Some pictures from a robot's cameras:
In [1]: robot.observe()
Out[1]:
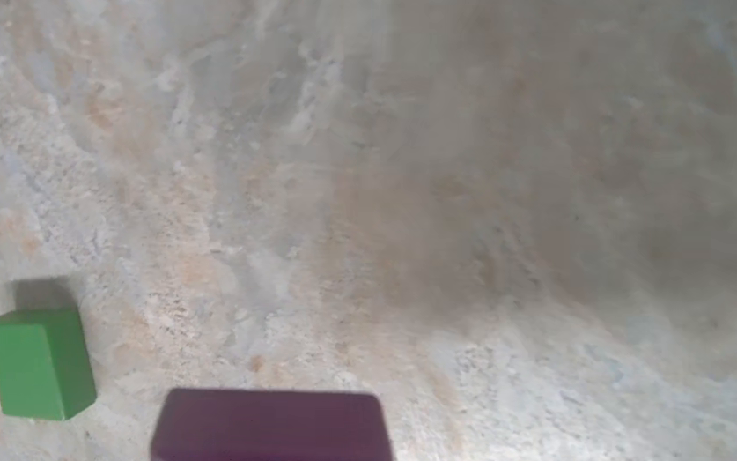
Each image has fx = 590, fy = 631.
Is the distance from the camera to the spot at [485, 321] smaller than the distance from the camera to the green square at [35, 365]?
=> yes
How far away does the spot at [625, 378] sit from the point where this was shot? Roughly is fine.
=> 14 cm
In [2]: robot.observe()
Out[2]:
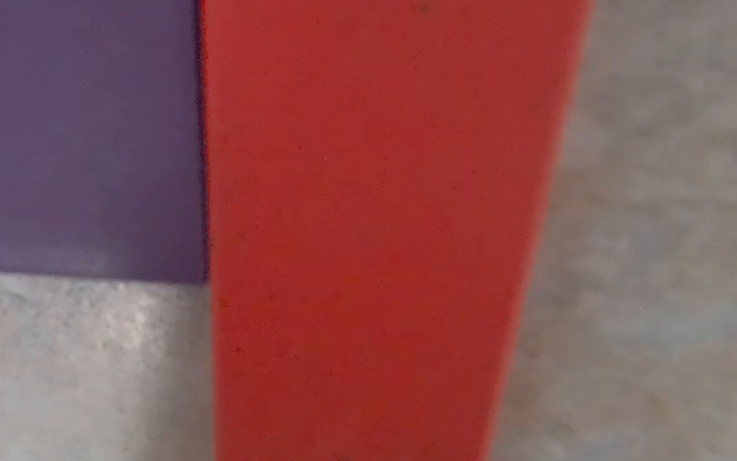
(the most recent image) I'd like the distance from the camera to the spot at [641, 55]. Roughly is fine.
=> 7 cm
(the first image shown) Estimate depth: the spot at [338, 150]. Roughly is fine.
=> 15 cm
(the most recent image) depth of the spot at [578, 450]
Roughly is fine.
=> 9 cm
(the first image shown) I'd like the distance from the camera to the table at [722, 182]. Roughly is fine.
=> 13 cm
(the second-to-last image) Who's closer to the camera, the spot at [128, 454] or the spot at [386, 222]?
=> the spot at [386, 222]
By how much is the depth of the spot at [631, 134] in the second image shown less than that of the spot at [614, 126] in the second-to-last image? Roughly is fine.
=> 6 cm
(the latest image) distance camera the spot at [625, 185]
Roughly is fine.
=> 7 cm
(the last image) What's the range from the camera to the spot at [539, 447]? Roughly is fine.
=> 9 cm
